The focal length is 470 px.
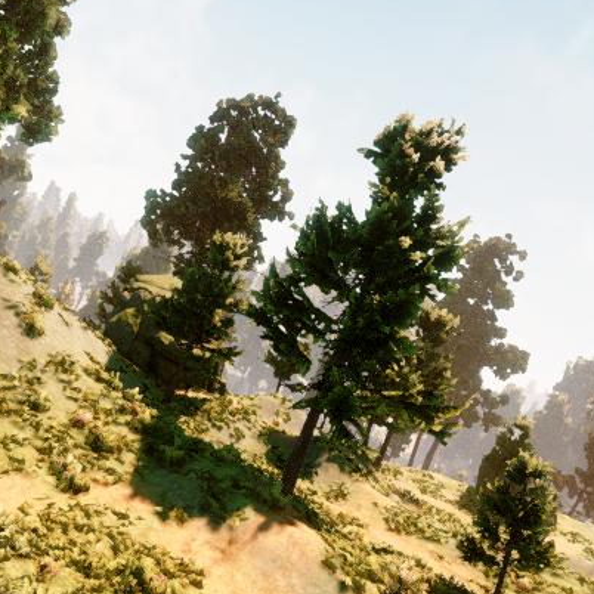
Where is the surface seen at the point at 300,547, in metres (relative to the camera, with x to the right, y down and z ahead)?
(0.04, 4.42, 8.04)

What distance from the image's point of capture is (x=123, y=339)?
1753 cm

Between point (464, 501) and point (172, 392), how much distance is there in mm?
25316

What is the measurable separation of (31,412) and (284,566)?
5753 millimetres

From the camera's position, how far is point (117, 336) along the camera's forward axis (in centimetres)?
1748

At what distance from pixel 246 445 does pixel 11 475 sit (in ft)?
31.3

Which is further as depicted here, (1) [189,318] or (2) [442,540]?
(1) [189,318]

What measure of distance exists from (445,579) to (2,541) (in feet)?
33.8

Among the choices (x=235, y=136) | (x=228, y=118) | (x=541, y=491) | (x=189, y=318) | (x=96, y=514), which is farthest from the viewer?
(x=235, y=136)

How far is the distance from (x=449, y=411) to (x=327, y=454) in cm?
590

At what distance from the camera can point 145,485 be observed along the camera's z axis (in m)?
8.70

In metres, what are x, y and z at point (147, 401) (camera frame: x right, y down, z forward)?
(-4.89, 3.40, 14.56)

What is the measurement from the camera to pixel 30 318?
11.0m

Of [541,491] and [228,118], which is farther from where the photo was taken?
[228,118]

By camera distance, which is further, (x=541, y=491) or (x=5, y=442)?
(x=541, y=491)

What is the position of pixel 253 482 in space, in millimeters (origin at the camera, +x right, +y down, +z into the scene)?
(-984, 4084, 10000)

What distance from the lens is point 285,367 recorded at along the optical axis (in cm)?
2900

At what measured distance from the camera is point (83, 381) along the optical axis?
1075 centimetres

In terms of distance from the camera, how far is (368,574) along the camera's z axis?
828 centimetres

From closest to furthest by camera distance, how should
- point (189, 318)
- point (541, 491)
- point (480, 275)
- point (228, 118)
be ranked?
point (541, 491) → point (189, 318) → point (228, 118) → point (480, 275)

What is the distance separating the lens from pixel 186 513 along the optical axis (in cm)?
836

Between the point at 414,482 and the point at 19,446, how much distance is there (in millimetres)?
30310

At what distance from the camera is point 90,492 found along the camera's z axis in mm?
7756
